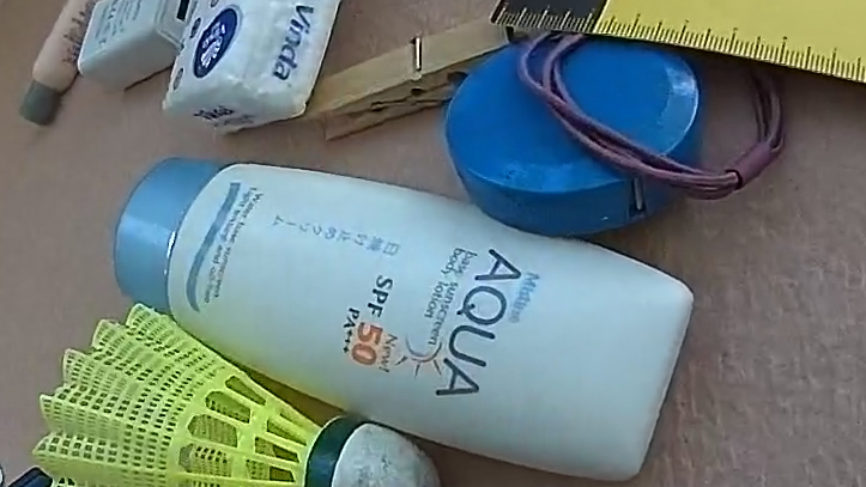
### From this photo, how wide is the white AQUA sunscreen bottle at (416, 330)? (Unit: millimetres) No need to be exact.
45 millimetres

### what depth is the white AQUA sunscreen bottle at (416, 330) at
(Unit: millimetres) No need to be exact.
132 millimetres

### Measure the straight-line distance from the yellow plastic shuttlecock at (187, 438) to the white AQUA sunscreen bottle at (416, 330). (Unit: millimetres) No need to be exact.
50 millimetres

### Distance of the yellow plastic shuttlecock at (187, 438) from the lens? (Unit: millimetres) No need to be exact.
140 millimetres

